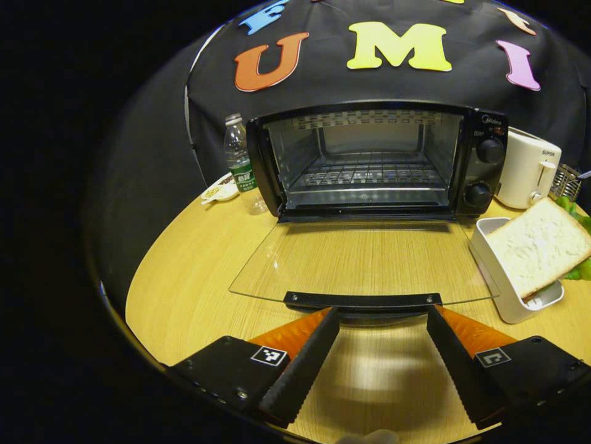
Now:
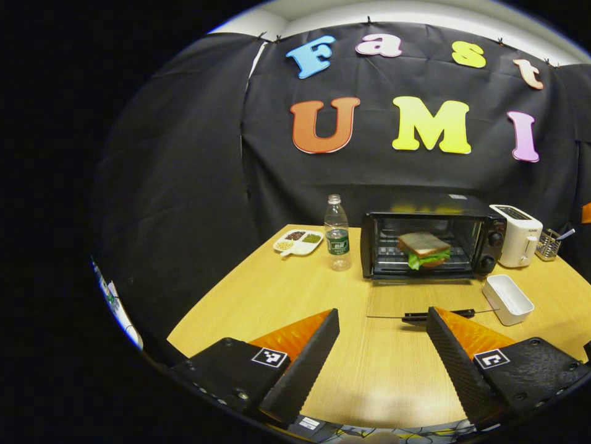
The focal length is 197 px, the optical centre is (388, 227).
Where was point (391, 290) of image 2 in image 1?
[312, 238]
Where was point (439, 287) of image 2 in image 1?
[393, 234]
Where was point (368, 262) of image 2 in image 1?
[272, 195]
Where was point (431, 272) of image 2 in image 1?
[380, 210]
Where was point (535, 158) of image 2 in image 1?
[535, 87]
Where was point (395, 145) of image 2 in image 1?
[350, 64]
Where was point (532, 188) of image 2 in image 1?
[534, 119]
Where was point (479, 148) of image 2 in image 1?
[462, 67]
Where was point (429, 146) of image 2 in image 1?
[396, 63]
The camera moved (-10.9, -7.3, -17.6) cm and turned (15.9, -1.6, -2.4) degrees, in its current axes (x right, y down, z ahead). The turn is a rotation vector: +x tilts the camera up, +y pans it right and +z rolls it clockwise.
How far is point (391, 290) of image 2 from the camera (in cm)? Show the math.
In image 1: (312, 238)
Lens distortion: too large to triangulate
Depth by eye ≈ 43.0 cm
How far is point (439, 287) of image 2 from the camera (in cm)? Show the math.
In image 1: (393, 234)
Lens distortion: too large to triangulate
Depth by eye ≈ 43.6 cm
